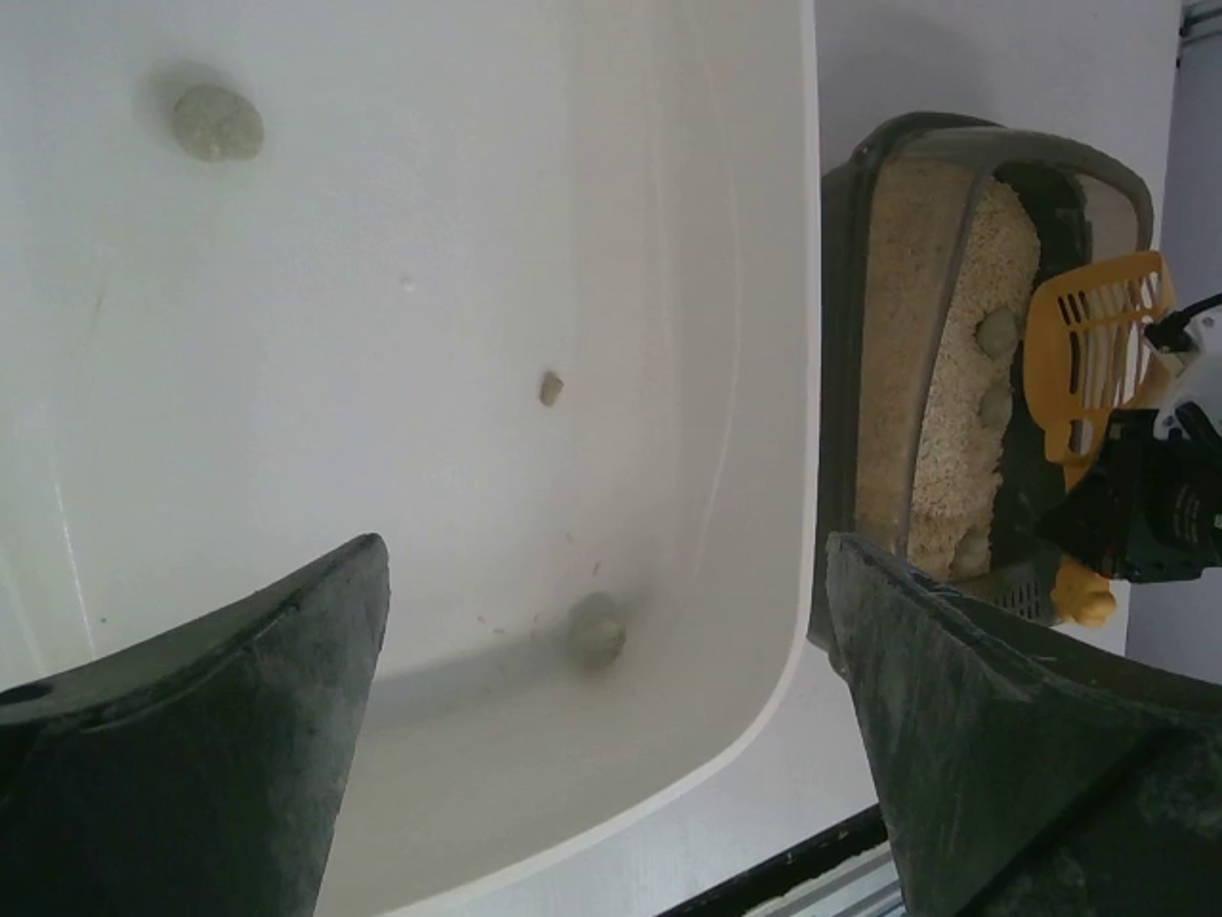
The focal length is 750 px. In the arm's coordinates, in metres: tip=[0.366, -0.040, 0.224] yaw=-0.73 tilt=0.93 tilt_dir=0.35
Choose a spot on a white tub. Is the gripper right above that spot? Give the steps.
White tub: pixel (281, 354)
Going straight down, the gripper lands at: (355, 468)
Gap right in the picture ≈ -0.028 m
Gap up in the picture ≈ 0.048 m
Picture right, in the arm's axes = (cos(yaw), sin(yaw)) = (cos(-0.73), sin(-0.73)) = (0.745, -0.667)
Picture up, in the arm's axes = (-sin(yaw), cos(yaw)) = (0.667, 0.745)
Move = gap right × picture right + gap up × picture up = -0.028 × (0.745, -0.667) + 0.048 × (0.667, 0.745) = (0.011, 0.054) m
Goal = tip + move = (0.366, -0.040) + (0.011, 0.054) = (0.377, 0.014) m
Distance to move = √(0.011² + 0.054²) = 0.055 m
Lined up (within 0.02 m)? 0.055 ≥ 0.02, so no
